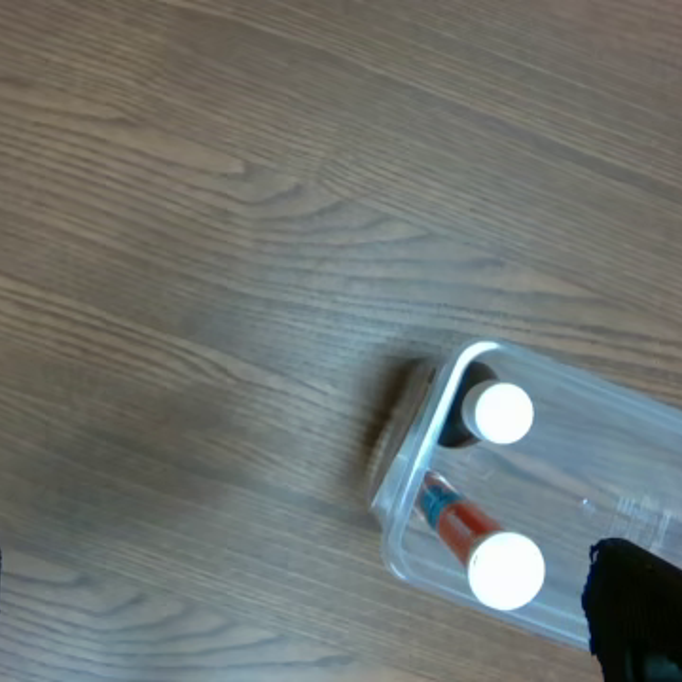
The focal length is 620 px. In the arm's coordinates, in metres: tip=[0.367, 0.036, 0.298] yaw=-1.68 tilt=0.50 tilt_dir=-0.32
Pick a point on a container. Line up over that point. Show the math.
Container: at (614, 466)
Spot straight below the gripper: (234, 408)
Error right in the image ≈ 0.262 m
Error up in the image ≈ -0.040 m
Image right, in the arm's axes = (cos(yaw), sin(yaw)) = (cos(-1.68), sin(-1.68)) = (-0.109, -0.994)
Image up, in the arm's axes = (-sin(yaw), cos(yaw)) = (0.994, -0.109)
Move = error right × image right + error up × image up = 0.262 × (-0.109, -0.994) + (-0.040) × (0.994, -0.109) = (-0.068, -0.256) m
New position = tip + move = (0.367, 0.036) + (-0.068, -0.256) = (0.299, -0.220) m
Distance to move = √((-0.068)² + (-0.256)²) = 0.265 m
Already lined up (within 0.02 m)? 0.265 ≥ 0.02, so no
